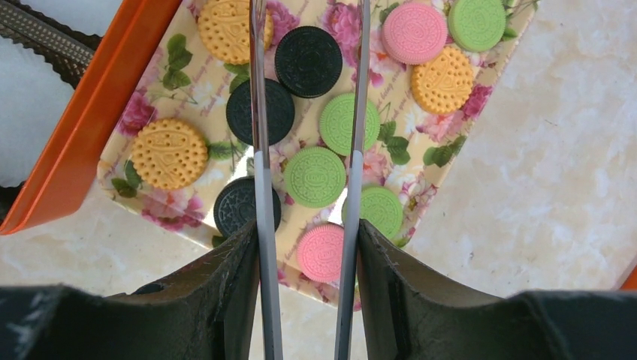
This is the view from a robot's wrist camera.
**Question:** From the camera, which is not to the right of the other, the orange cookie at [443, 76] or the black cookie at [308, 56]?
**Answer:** The black cookie.

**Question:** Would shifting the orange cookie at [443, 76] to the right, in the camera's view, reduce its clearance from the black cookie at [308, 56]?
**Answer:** No.

